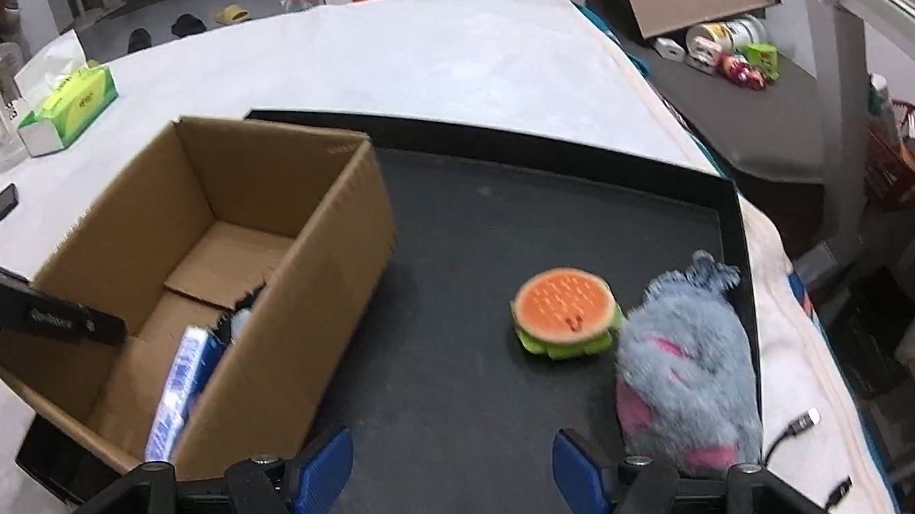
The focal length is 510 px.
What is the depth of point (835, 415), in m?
0.258
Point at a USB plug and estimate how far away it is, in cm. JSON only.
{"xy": [800, 423], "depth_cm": 25.7}
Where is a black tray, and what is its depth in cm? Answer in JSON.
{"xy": [505, 247], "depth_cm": 34.5}
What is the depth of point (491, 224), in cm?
35.7
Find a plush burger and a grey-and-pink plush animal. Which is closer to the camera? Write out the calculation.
Plush burger: at (565, 314), depth ≈ 27.6 cm
Grey-and-pink plush animal: at (685, 376), depth ≈ 22.1 cm
Compare the depths: 22.1 < 27.6
Closer to the camera: grey-and-pink plush animal
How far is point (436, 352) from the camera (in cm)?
30.0
